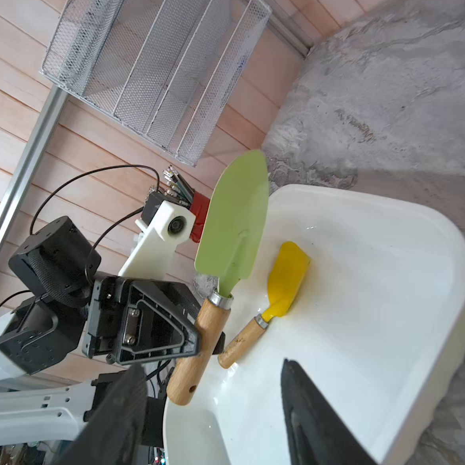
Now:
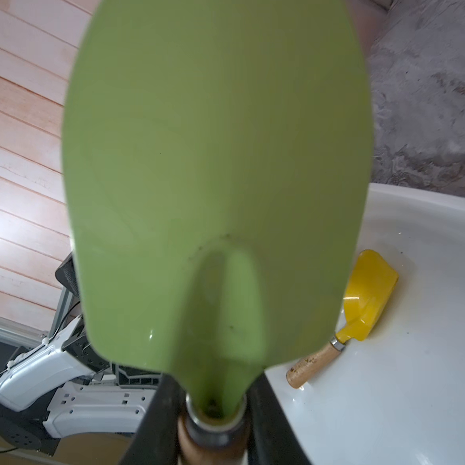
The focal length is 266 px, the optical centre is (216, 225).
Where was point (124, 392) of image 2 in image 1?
[44, 395]
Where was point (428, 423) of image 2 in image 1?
[328, 371]
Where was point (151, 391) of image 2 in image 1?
[78, 390]
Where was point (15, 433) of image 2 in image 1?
out of view
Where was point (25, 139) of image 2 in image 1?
out of view
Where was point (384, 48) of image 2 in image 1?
[302, 86]
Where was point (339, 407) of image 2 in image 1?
[262, 378]
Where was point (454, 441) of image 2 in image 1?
[345, 379]
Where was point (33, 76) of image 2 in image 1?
out of view
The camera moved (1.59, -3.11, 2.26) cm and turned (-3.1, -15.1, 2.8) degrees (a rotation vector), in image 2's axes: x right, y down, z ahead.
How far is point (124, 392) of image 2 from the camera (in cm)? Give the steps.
Same point in image 1: (44, 395)
Lens distortion: small, but non-square pixels can throw off triangulation
Depth ≈ 40.0 cm
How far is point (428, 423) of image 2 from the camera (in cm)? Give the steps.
Same point in image 1: (328, 371)
Lens distortion: small, but non-square pixels can throw off triangulation
Depth ≈ 20.9 cm
